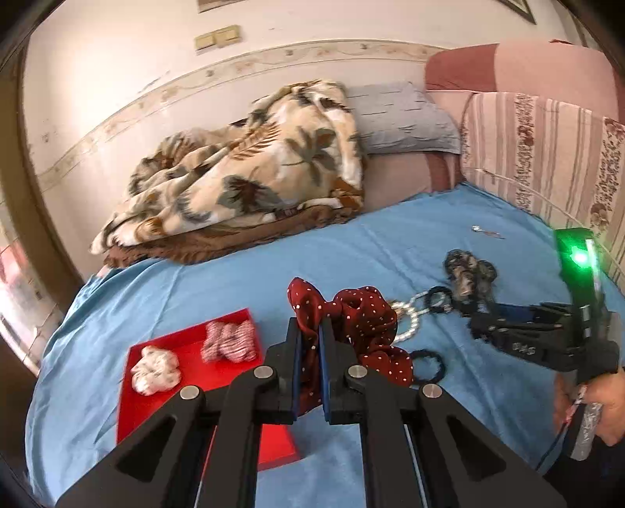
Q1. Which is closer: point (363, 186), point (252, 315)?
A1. point (252, 315)

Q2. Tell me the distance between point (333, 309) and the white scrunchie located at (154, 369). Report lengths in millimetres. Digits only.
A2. 313

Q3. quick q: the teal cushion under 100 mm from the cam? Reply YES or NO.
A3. Not visible.

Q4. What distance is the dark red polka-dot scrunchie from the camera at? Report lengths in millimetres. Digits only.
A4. 131

